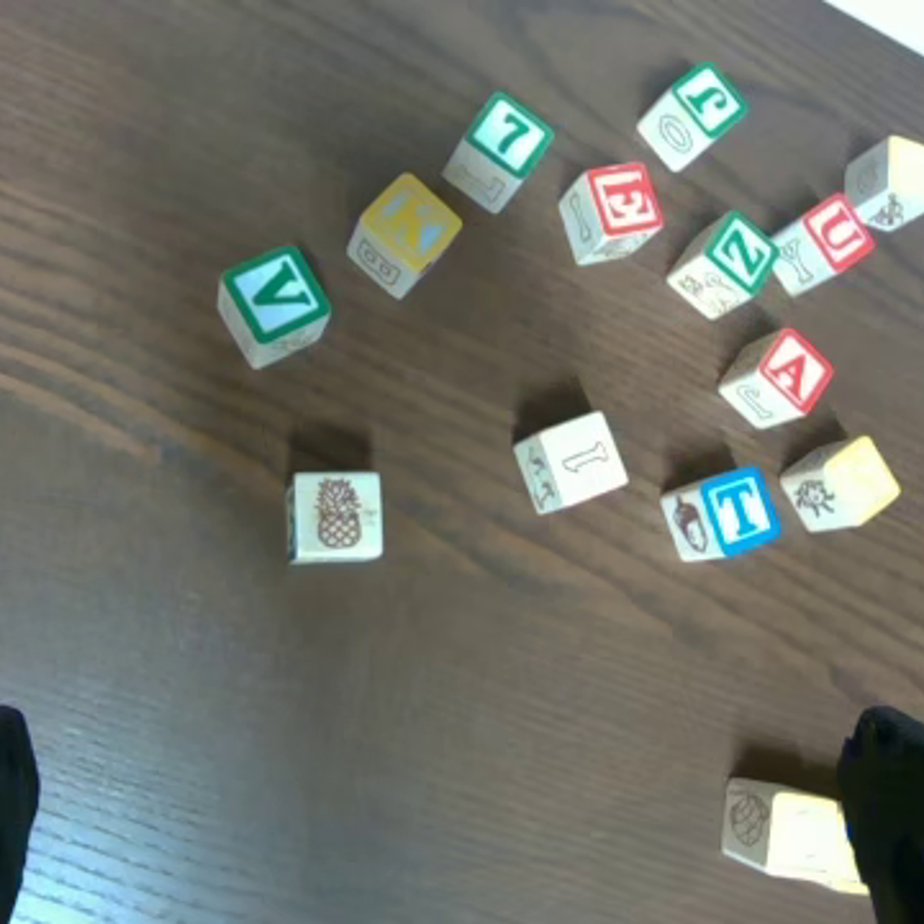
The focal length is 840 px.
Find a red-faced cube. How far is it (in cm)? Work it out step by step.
Position in the image: (776, 381)
Opposite edges: (744, 416), (809, 343)
Size in pixels = sqrt((809 - 744)^2 + (416 - 343)^2) = 98 px
Physical size: about 4.1 cm
Depth = focal length * physical size / size in pixels = 840 * 4.1 / 98 = 35.1 cm
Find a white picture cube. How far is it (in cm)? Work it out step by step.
Position in the image: (571, 463)
Opposite edges: (524, 480), (615, 446)
Size in pixels = sqrt((615 - 524)^2 + (480 - 446)^2) = 97 px
Physical size: about 3.8 cm
Depth = focal length * physical size / size in pixels = 840 * 3.8 / 97 = 32.9 cm
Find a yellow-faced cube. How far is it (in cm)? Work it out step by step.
Position in the image: (406, 232)
Opposite edges: (366, 271), (437, 200)
Size in pixels = sqrt((437 - 366)^2 + (271 - 200)^2) = 100 px
Physical size: about 3.9 cm
Depth = focal length * physical size / size in pixels = 840 * 3.9 / 100 = 32.8 cm
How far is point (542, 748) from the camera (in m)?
0.327
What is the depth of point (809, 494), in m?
0.365
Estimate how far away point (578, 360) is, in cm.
36.2
